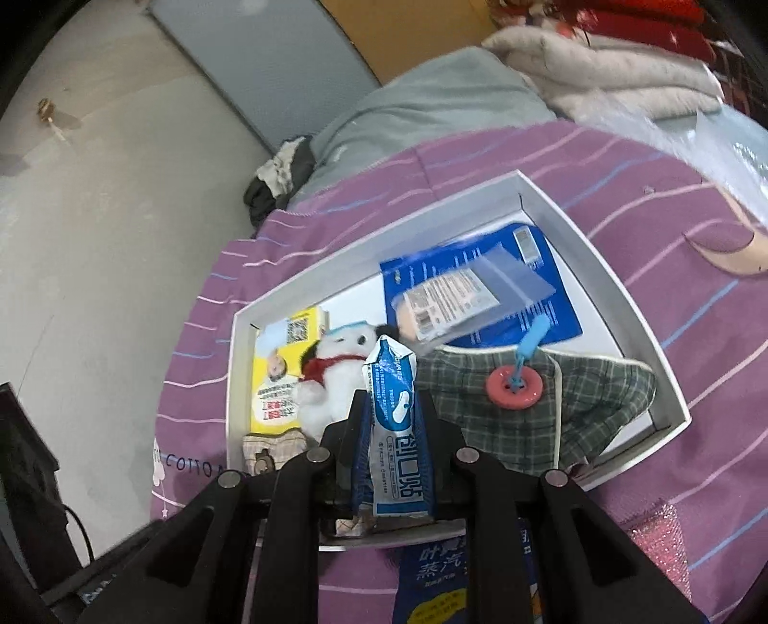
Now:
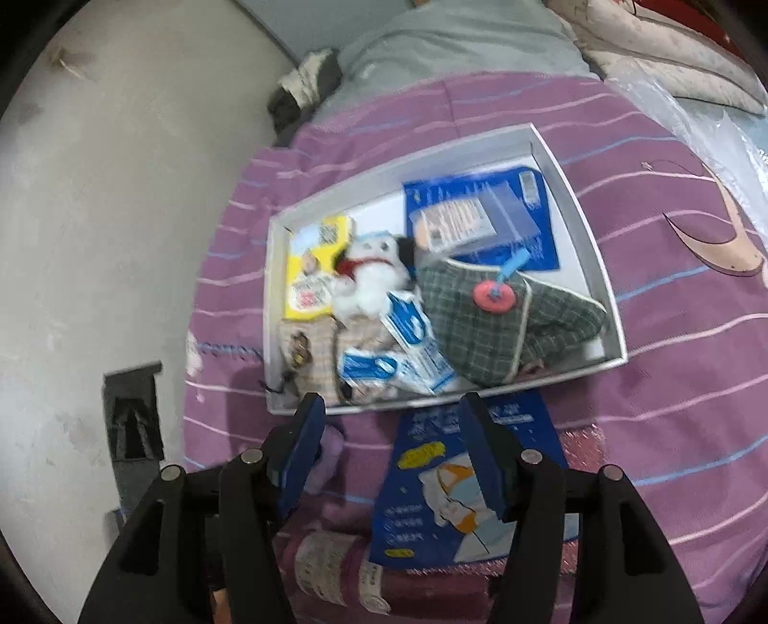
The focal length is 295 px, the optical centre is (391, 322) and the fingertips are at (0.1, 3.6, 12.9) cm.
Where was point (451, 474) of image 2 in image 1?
out of view
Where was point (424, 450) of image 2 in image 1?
[442, 603]
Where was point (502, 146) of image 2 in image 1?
[488, 203]
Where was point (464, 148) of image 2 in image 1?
[447, 211]
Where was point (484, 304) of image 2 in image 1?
[502, 400]
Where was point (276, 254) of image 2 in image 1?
[240, 355]
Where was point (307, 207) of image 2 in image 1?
[274, 299]
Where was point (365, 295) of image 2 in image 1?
[338, 403]
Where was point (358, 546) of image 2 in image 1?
out of view
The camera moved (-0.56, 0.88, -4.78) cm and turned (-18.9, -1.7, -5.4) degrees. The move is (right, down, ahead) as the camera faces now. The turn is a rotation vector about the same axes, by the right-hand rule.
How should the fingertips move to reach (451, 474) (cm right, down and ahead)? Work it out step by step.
In image 1: out of view, so can't triangulate
Depth by eye ~ 12.7 cm
Right of the camera ~ 2.9 cm
Down from the camera ~ 7.4 cm
Offset = (right, down, depth) - fingertips = (2.9, 7.4, 12.7) - (0.1, 3.6, 12.9) = (2.8, 3.8, -0.2) cm
Between the fingers? no
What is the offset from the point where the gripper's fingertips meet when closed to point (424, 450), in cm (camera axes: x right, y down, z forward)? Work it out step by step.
In image 1: (442, 603)
Lens distortion: too large to triangulate
Depth by eye ~ 15.3 cm
Right of the camera ~ 1.8 cm
Down from the camera ~ 7.2 cm
Offset = (right, down, depth) - fingertips = (1.8, 7.2, 15.3) - (0.1, 3.6, 12.9) = (1.7, 3.6, 2.4) cm
Between the fingers? no
